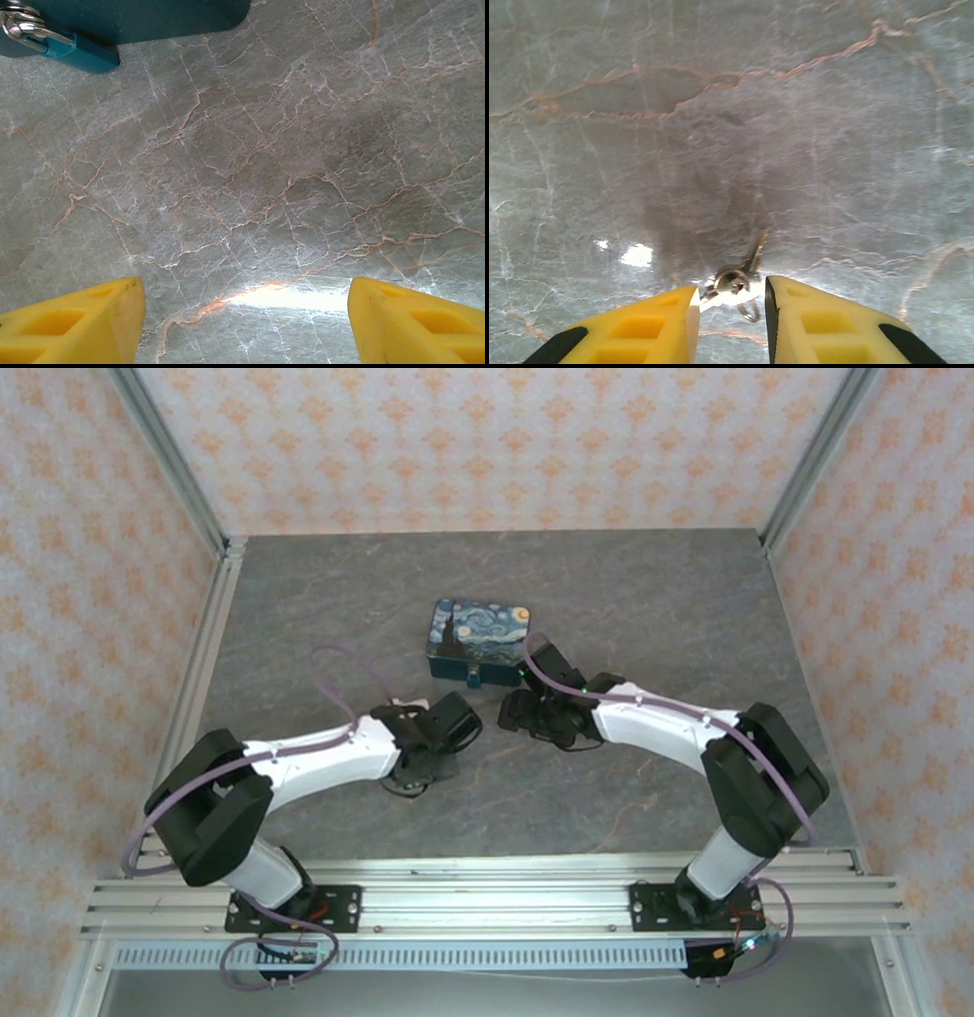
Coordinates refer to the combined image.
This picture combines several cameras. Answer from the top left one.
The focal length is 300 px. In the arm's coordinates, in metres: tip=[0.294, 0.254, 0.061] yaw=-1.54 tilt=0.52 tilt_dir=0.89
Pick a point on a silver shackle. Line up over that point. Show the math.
Silver shackle: at (28, 28)
Spot straight below the gripper: (285, 246)
Gap right in the image ≈ -0.094 m
Gap up in the image ≈ 0.093 m
Image right, in the arm's axes = (cos(yaw), sin(yaw)) = (cos(-1.54), sin(-1.54)) = (0.031, -1.000)
Image up, in the arm's axes = (-sin(yaw), cos(yaw)) = (1.000, 0.031)
Move = gap right × image right + gap up × image up = -0.094 × (0.031, -1.000) + 0.093 × (1.000, 0.031) = (0.090, 0.097) m
Goal = tip + move = (0.294, 0.254) + (0.090, 0.097) = (0.384, 0.351) m
Distance to move = √(0.090² + 0.097²) = 0.132 m
Lined up before the move (within 0.02 m)? 0.132 ≥ 0.02, so no
